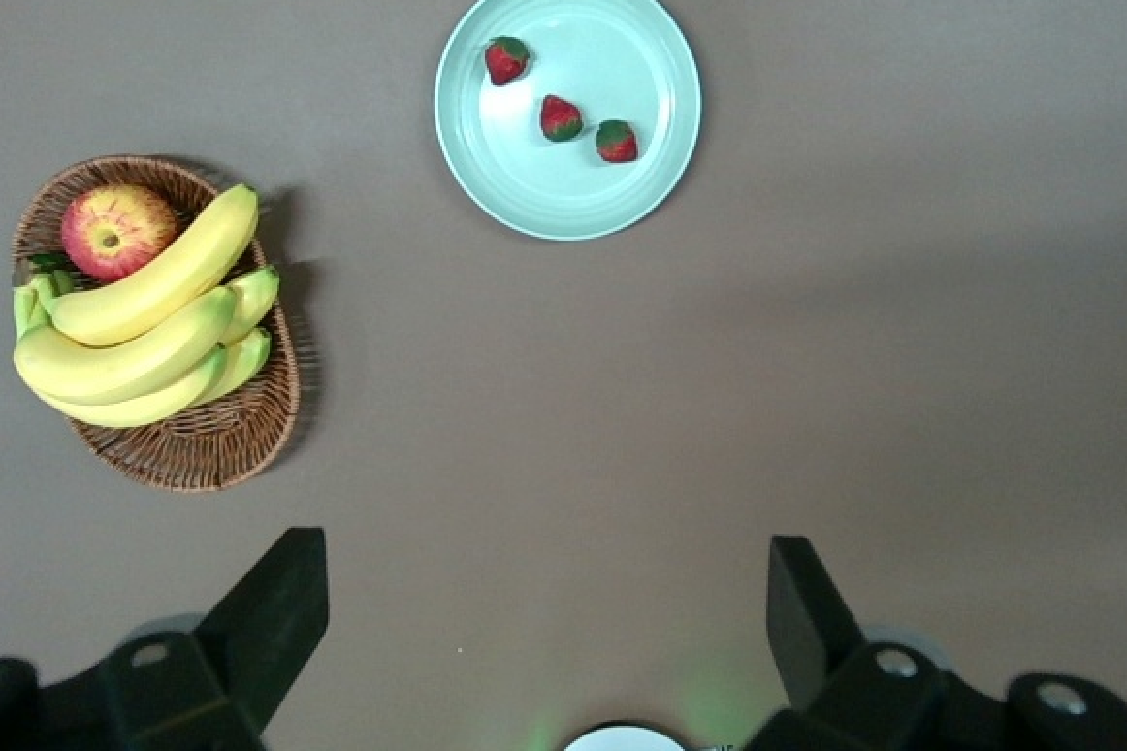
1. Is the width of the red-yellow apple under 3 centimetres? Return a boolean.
false
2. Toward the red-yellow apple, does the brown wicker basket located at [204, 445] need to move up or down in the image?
up
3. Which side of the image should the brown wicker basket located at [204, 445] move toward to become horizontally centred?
right
